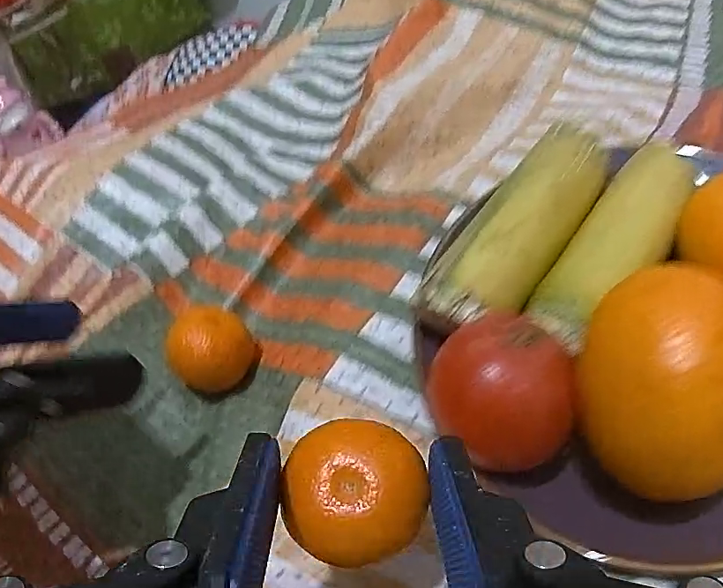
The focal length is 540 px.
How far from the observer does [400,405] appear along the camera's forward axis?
0.19 metres

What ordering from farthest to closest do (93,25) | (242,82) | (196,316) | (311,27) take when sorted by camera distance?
(93,25) → (311,27) → (242,82) → (196,316)

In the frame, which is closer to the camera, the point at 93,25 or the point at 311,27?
the point at 311,27

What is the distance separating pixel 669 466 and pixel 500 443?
4.8 cm

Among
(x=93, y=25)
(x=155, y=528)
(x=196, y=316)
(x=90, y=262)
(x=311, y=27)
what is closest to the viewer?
(x=155, y=528)

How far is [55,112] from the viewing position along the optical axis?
4.609 ft

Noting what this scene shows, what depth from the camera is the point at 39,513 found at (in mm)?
174

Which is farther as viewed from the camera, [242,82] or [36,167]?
[242,82]

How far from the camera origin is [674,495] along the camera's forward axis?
0.400 feet

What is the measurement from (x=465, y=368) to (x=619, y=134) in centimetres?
20.4

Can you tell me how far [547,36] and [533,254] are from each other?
9.61 inches

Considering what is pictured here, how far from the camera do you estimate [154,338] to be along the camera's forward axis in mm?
241

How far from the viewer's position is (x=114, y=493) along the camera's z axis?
0.625 feet

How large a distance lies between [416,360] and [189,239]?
14.3cm

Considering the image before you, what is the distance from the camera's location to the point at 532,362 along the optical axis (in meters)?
0.14

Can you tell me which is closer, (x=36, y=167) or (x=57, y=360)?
(x=57, y=360)

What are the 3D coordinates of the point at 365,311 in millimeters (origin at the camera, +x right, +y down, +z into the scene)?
(2, 7, 220)

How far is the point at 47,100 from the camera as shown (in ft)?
4.50

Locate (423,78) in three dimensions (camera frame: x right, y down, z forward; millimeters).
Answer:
(38, -130, 311)

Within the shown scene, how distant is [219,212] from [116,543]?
177 mm

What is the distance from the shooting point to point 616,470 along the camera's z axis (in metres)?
0.13

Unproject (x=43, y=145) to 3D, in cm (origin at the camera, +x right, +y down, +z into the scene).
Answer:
(-54.5, -26.4, 80.3)

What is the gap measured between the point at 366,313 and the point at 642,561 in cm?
13.9
